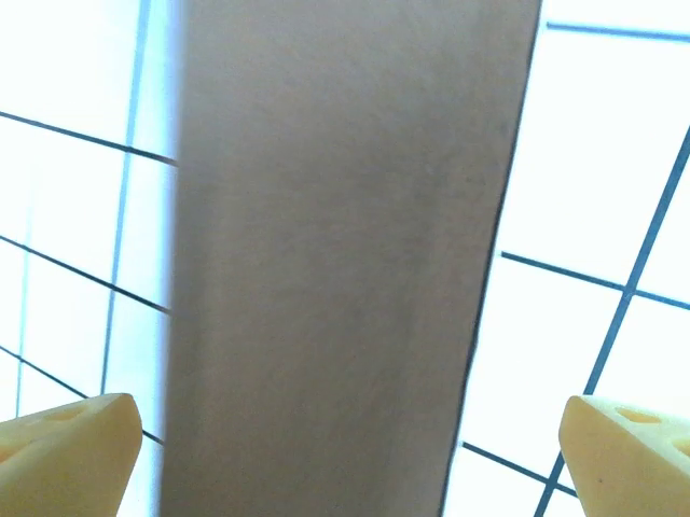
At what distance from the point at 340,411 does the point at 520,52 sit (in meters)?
0.205

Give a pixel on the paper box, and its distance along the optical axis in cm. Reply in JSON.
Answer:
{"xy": [345, 238], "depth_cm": 23.1}

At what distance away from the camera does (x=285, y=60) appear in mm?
233

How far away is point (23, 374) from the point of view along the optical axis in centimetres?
36.7

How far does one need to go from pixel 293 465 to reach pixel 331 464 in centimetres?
2.7

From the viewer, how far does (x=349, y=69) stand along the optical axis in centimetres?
21.9

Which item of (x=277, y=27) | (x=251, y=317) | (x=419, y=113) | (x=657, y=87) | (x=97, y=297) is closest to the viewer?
(x=657, y=87)

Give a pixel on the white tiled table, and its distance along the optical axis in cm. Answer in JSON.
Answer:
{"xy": [604, 162], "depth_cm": 17.9}

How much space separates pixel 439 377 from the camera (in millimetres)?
219

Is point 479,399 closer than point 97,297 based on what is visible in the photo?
Yes

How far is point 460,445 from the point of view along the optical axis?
219 mm

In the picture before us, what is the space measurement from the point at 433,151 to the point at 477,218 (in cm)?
3.9

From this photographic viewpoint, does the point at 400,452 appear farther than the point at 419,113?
Yes

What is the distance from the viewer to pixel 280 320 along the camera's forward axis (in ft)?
0.835

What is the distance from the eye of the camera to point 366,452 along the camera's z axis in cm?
24.1

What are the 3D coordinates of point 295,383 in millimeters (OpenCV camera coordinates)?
(-28, 74, 256)

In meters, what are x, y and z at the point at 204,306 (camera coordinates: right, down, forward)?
(-0.090, 0.030, 0.276)

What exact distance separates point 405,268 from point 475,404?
0.077 metres

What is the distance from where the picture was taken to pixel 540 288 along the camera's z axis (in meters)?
0.195
